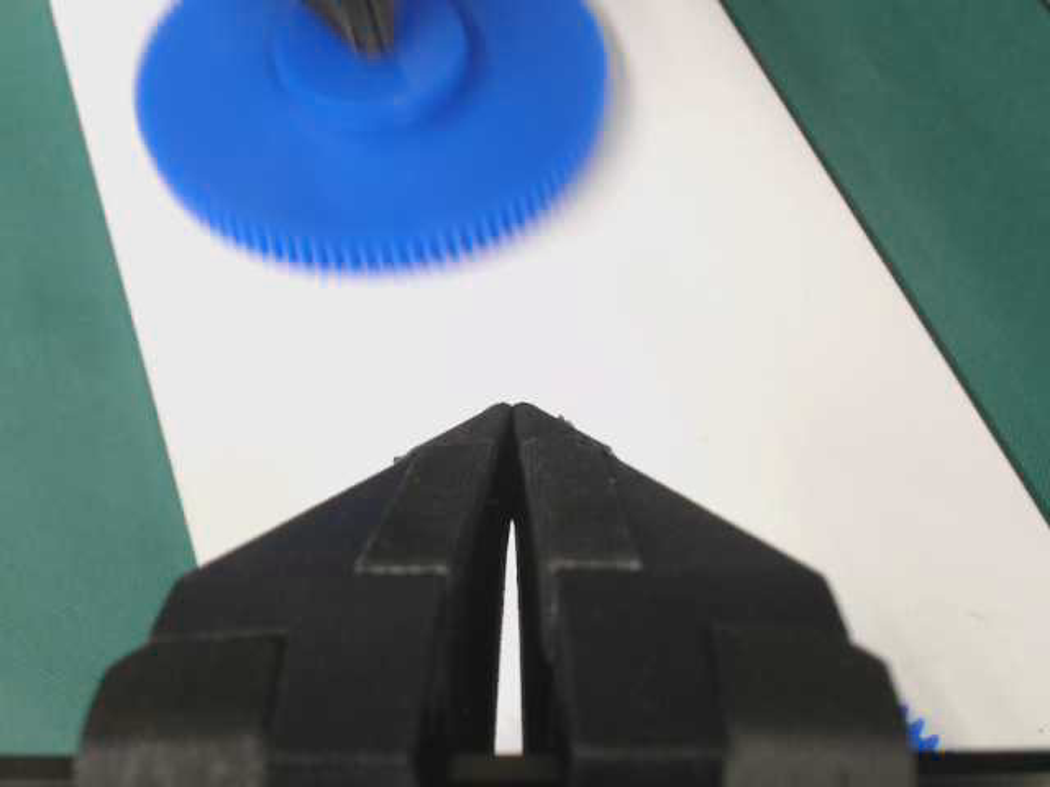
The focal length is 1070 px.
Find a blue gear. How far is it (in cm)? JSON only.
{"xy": [325, 156], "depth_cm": 34.2}
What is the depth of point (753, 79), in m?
0.368
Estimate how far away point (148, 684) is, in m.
0.069
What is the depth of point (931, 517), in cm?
30.2
